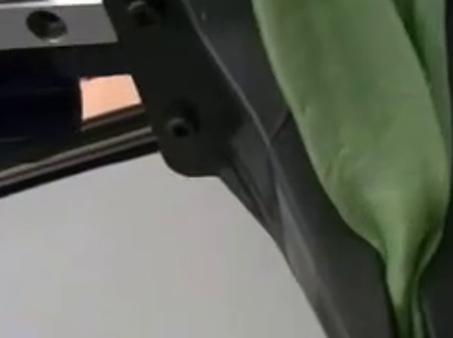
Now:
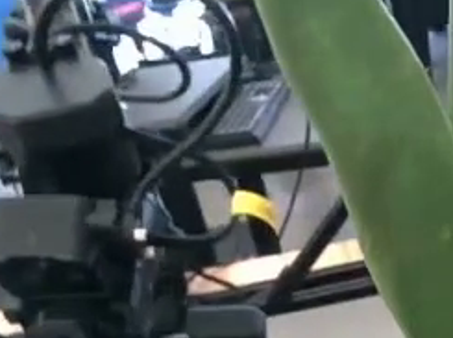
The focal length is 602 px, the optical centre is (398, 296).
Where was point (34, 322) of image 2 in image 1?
moved
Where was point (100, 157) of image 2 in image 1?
moved
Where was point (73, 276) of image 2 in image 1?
moved
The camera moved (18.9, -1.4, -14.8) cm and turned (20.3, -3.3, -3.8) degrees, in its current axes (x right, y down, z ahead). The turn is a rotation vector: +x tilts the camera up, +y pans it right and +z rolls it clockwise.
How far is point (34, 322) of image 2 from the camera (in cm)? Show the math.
Same point in image 1: it moved, so can't triangulate
Depth ≈ 28.5 cm
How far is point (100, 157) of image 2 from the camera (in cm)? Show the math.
Same point in image 1: it moved, so can't triangulate
Depth ≈ 29.8 cm
